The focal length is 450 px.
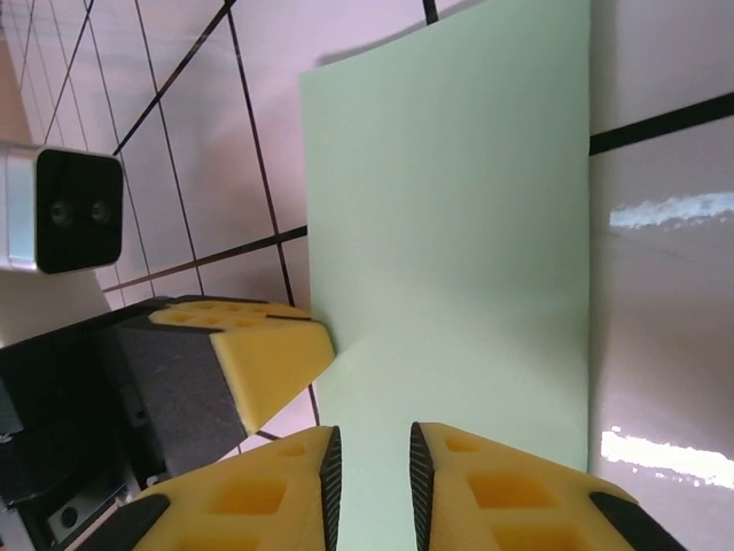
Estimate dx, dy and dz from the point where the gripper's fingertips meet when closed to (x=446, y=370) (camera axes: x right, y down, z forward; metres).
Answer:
(0.022, -0.007, 0.046)

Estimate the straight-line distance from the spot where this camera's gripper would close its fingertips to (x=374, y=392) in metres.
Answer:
0.075

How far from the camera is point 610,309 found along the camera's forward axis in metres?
0.099

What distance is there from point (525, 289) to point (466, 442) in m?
0.049

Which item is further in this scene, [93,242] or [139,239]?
[139,239]

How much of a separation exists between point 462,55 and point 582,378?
0.277ft

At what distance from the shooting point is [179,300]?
0.190 m

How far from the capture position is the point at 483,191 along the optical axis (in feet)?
0.383

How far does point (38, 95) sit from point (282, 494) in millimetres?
660

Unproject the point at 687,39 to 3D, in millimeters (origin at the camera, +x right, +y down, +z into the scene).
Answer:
(57, -43, 80)

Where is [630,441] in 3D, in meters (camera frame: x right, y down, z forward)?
(0.060, 0.036, 0.101)

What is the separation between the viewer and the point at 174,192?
27.5 cm

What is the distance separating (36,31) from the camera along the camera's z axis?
0.474 meters

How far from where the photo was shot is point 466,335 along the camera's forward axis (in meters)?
0.130

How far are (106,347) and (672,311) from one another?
6.30 inches

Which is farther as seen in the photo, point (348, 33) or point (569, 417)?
point (348, 33)

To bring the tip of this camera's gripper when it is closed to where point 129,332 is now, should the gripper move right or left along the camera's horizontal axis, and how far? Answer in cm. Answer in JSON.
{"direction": "left", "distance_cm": 7.8}

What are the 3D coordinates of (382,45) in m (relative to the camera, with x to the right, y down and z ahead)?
(0.005, -0.069, 0.132)

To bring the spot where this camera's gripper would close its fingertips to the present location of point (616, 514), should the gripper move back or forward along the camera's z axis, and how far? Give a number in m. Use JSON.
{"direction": "back", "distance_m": 0.035}

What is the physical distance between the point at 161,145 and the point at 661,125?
0.885ft

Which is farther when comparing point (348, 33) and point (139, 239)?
point (139, 239)

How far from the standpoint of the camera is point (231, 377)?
0.454 ft

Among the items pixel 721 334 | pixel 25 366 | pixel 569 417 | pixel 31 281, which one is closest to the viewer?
pixel 721 334

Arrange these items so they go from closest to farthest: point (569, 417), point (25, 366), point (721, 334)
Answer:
1. point (721, 334)
2. point (569, 417)
3. point (25, 366)

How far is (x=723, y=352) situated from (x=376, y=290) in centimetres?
9.6

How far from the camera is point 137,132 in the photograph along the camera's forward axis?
0.304 meters

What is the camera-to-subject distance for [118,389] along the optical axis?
0.152m
